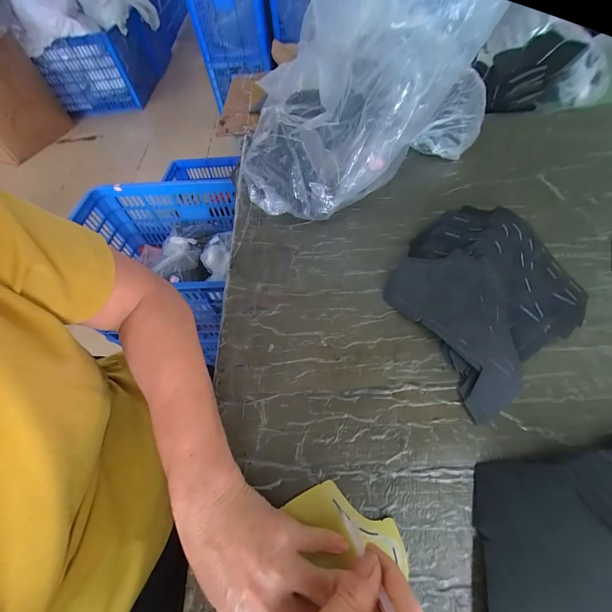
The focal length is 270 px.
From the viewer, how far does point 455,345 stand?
30.6 cm

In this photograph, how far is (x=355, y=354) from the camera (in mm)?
324

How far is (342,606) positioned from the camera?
6.38 inches

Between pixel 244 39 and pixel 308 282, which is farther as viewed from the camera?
pixel 244 39

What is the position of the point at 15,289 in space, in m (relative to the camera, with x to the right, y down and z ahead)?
(-0.193, -0.011, 0.182)

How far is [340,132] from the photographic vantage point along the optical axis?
371 mm

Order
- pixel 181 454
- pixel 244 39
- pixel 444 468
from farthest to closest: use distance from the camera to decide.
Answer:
1. pixel 244 39
2. pixel 444 468
3. pixel 181 454

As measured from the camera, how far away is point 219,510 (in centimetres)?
20.0

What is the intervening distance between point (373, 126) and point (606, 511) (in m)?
0.418

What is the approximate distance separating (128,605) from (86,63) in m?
2.890

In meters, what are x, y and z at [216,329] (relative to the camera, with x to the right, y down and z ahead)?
(-0.256, 0.068, 0.786)

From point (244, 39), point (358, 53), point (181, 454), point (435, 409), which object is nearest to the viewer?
point (181, 454)

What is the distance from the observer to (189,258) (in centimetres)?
85.9

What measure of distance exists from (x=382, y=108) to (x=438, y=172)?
0.725ft

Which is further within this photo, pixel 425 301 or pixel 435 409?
pixel 425 301

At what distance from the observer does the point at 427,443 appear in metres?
0.273

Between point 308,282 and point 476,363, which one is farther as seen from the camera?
point 308,282

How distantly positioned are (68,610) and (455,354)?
1.380ft

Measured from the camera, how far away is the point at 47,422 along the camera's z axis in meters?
0.186

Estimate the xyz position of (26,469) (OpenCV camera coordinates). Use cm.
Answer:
(-17.8, 10.4, 17.5)

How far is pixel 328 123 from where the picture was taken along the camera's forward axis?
370mm

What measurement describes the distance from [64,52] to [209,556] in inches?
114.97

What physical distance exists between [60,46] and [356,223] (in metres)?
2.687
